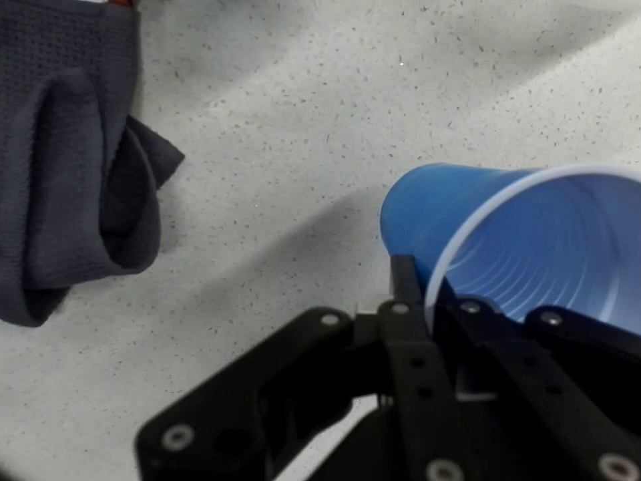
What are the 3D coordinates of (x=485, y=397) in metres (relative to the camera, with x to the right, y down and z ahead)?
(0.033, 0.032, 0.098)

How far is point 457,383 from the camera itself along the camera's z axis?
0.410 ft

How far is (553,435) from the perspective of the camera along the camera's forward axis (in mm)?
77

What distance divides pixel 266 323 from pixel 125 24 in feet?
0.715

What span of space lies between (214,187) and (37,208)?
3.96 inches

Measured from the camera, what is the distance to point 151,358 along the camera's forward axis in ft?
1.212

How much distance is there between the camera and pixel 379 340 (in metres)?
0.121

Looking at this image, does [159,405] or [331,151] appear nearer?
[331,151]

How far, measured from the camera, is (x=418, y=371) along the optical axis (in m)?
0.095

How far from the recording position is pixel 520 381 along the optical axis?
3.61 inches

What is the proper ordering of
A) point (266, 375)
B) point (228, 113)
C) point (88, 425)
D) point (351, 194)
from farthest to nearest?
point (88, 425) > point (351, 194) > point (228, 113) > point (266, 375)

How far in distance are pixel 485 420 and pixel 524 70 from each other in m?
0.280

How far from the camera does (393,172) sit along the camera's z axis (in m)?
0.329

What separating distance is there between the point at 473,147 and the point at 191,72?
0.614 feet

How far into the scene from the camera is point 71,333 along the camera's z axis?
13.79 inches

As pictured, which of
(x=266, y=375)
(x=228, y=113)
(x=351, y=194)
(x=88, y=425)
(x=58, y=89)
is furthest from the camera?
(x=88, y=425)

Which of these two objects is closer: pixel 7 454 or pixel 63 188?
pixel 63 188

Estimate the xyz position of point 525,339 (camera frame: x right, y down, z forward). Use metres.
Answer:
(0.045, 0.022, 0.107)

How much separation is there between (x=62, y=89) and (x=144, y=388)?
232mm

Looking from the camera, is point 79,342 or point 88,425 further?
point 88,425

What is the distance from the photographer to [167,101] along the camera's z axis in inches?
11.37

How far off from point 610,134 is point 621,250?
20.0cm

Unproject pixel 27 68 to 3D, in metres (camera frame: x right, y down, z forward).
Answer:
(-0.154, -0.090, 0.257)
